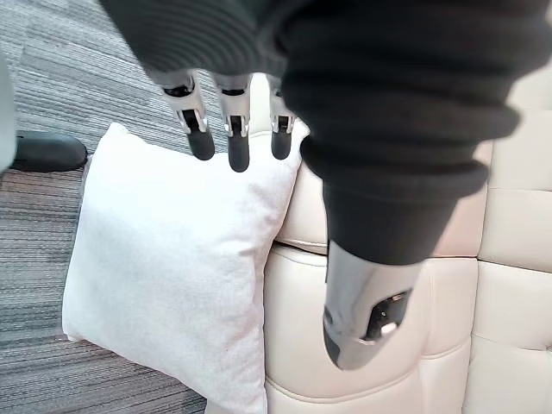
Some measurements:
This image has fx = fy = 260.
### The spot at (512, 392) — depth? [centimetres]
60.4 cm

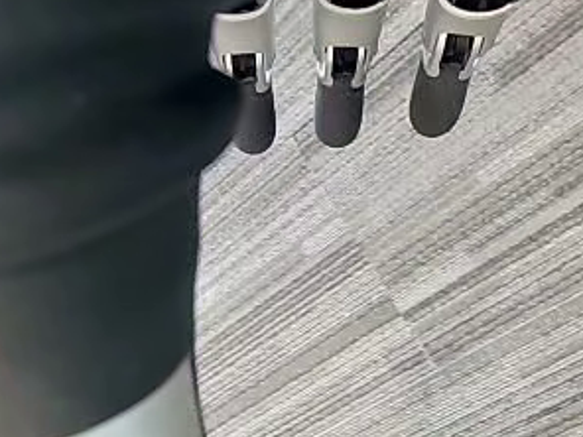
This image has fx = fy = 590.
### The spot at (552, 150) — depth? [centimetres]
55.8 cm

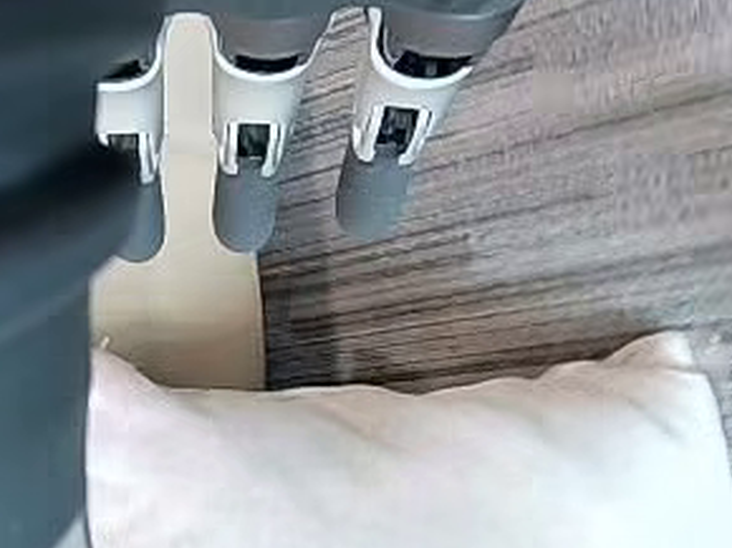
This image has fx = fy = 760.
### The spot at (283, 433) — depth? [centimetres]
33.4 cm

